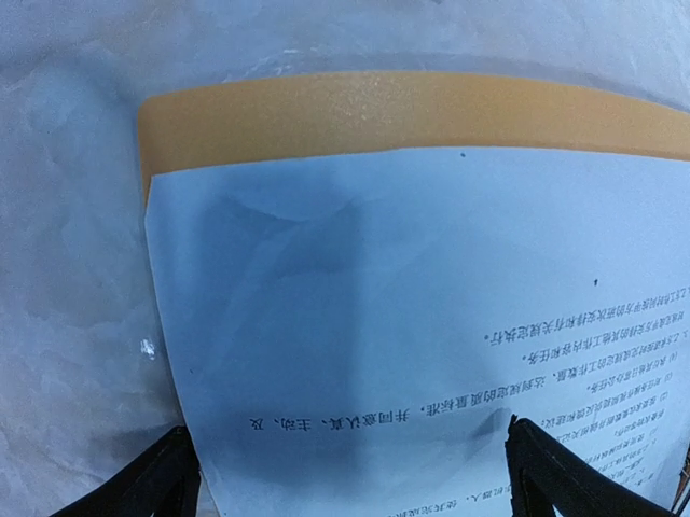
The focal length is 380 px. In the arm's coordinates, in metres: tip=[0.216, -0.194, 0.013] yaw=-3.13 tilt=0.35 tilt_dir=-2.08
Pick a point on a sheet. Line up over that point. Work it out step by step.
Sheet: at (364, 307)
Spot straight below the gripper: (350, 440)
Gap right in the picture ≈ 0.003 m
Gap up in the picture ≈ 0.039 m
Picture right, in the arm's axes = (cos(yaw), sin(yaw)) = (cos(-3.13), sin(-3.13)) = (-1.000, -0.012)
Picture up, in the arm's axes = (-sin(yaw), cos(yaw)) = (0.012, -1.000)
Move = gap right × picture right + gap up × picture up = 0.003 × (-1.000, -0.012) + 0.039 × (0.012, -1.000) = (-0.003, -0.039) m
Goal = tip + move = (0.216, -0.194) + (-0.003, -0.039) = (0.213, -0.233) m
Length of the move = √((-0.003)² + (-0.039)²) = 0.039 m
Lined up before moving (within 0.02 m)? 0.039 ≥ 0.02, so no
